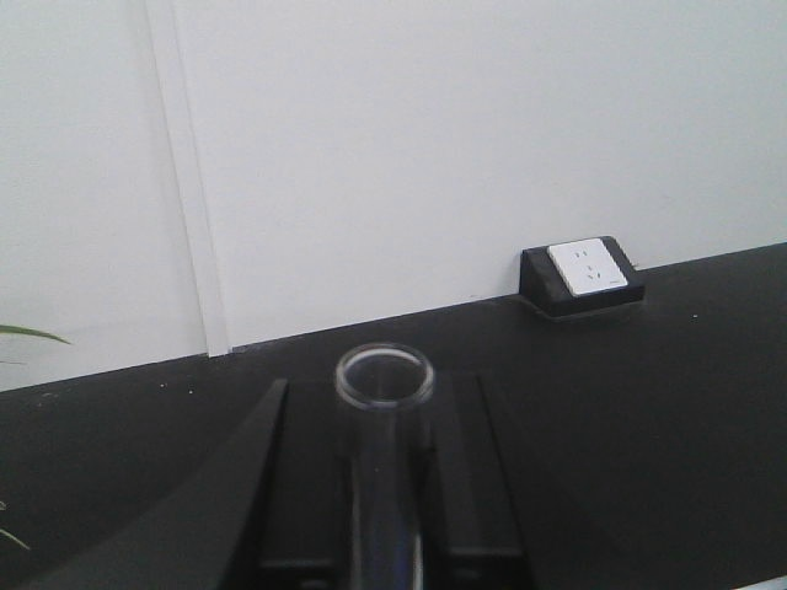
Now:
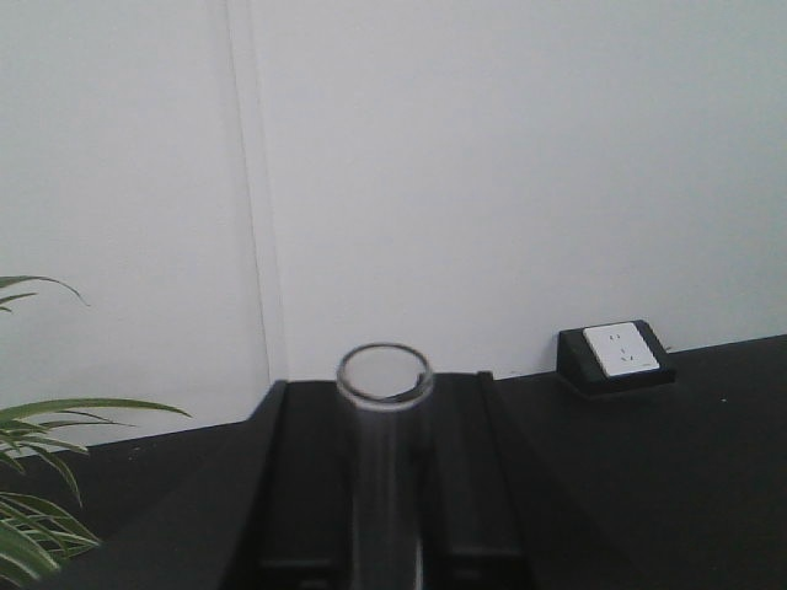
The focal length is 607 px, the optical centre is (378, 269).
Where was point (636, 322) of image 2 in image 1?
[603, 238]
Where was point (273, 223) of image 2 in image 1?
[193, 127]
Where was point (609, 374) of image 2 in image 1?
[575, 293]
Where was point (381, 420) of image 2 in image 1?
moved
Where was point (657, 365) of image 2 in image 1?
[625, 282]
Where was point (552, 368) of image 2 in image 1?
[515, 289]
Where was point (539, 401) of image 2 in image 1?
[501, 324]
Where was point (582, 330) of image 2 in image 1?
[546, 247]
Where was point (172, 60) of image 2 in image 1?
out of view
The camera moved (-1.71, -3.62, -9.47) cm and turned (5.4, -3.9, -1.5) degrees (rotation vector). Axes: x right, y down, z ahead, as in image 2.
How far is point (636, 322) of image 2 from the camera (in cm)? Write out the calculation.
In image 1: (603, 238)
Lens distortion: small
Corrected for the turn = (603, 238) rotated by (-5.4, 3.9, 1.5) degrees = (651, 302)
Parallax in y = 302 - 322 = -20 px
Pixels from centre = 302 - 269 = 33 px
Depth = (focal length × move down - pixels from centre × move ahead) / parallax = (607 × (-3.62) - 33 × (-9.47)) / (-20) = (-2197.34 - (-312.51)) / (-20) = -1884.83 / (-20) = 94.2 cm
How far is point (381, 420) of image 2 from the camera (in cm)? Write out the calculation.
In image 1: it moved, so can't triangulate
Estimated depth ≈ 9.2 cm
